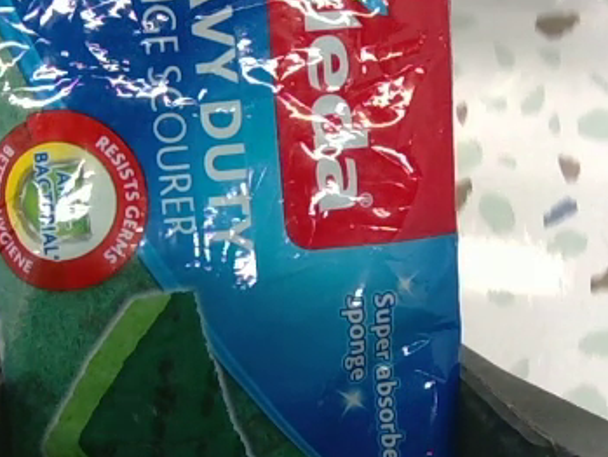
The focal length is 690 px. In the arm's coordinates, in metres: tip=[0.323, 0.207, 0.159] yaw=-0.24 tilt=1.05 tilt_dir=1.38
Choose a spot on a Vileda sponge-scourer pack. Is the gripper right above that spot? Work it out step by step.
Vileda sponge-scourer pack: pixel (199, 30)
Spot straight below the gripper: (235, 332)
Offset right in the picture ≈ 0.000 m
Offset up in the picture ≈ 0.037 m
Picture right, in the arm's axes = (cos(yaw), sin(yaw)) = (cos(-0.24), sin(-0.24)) = (0.971, -0.238)
Picture up, in the arm's axes = (-sin(yaw), cos(yaw)) = (0.238, 0.971)
Move = offset right × picture right + offset up × picture up = 0.000 × (0.971, -0.238) + 0.037 × (0.238, 0.971) = (0.009, 0.036) m
Target = tip + move = (0.323, 0.207) + (0.009, 0.036) = (0.332, 0.243) m
Distance to move = √(0.009² + 0.036²) = 0.037 m
Lined up (within 0.02 m)? 0.037 ≥ 0.02, so no
